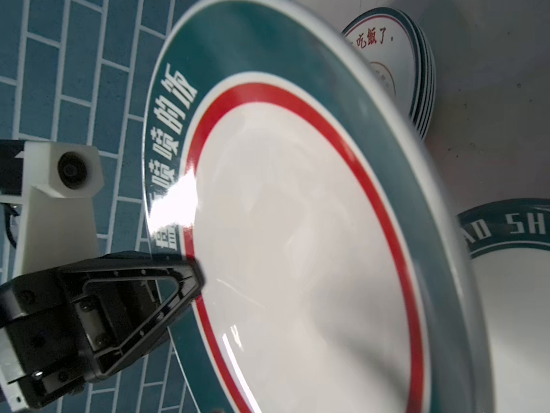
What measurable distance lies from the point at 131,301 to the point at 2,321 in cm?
5.3

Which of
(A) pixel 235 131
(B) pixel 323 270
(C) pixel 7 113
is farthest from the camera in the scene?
(C) pixel 7 113

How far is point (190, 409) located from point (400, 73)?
77.8 cm

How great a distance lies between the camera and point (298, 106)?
102 millimetres

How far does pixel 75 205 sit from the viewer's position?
0.735ft

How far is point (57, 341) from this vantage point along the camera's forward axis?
0.617 ft

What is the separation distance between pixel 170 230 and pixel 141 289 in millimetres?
36

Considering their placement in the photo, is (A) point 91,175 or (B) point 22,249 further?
(A) point 91,175

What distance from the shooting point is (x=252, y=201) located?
0.146 metres

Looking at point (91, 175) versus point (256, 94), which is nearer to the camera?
point (256, 94)

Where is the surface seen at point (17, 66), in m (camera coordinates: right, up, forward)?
(-0.336, 0.172, 0.542)

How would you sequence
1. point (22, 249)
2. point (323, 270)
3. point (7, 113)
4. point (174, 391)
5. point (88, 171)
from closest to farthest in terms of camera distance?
point (323, 270) < point (22, 249) < point (88, 171) < point (7, 113) < point (174, 391)

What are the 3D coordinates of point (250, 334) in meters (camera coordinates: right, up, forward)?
(-0.011, -0.061, 0.166)

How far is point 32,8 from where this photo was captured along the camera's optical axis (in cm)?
53.7

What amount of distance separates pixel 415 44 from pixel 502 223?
0.544 ft

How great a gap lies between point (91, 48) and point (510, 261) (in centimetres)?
61.2

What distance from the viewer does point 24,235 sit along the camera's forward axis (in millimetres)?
206

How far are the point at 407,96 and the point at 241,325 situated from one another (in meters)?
0.214

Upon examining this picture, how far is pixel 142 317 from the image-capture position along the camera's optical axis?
205 mm

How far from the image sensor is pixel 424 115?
26.1 cm

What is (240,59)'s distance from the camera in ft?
0.378

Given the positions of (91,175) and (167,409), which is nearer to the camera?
(91,175)

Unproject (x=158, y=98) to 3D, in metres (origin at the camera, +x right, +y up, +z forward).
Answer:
(-0.051, 0.046, 0.171)
